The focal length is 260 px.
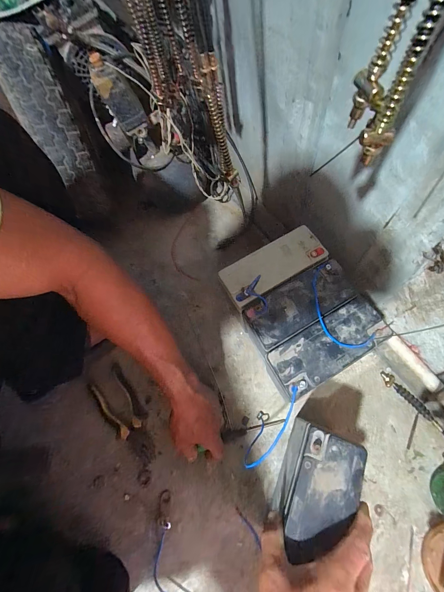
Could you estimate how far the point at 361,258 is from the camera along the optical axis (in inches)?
16.25

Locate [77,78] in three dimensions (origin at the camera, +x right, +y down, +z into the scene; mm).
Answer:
(-273, -425, 506)

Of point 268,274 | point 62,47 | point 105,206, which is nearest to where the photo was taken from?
point 268,274

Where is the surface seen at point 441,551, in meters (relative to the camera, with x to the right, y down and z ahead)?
(0.333, 0.379, 0.370)

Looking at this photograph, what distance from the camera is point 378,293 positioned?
0.442m

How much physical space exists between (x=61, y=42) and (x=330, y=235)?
22.58 inches

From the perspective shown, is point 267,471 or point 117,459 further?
point 117,459

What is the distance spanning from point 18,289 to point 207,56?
0.292 m

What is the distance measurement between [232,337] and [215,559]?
34.8 centimetres

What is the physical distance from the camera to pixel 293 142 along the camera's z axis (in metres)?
0.401

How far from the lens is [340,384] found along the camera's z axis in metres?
0.479

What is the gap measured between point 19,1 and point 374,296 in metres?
0.766

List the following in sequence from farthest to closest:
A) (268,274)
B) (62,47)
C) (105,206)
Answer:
(105,206)
(62,47)
(268,274)

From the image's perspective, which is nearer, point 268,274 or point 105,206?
point 268,274

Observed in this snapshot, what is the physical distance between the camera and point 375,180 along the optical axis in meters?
0.307

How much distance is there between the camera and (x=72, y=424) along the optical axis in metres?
0.546

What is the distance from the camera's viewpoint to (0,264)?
238mm

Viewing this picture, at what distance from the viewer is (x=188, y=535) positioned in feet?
1.459

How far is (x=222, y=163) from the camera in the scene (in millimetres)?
375

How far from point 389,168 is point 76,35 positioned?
555mm

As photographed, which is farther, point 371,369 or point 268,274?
point 371,369

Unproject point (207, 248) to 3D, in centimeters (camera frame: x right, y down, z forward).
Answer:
(-2.9, -12.6, 65.1)

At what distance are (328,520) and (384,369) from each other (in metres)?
0.293
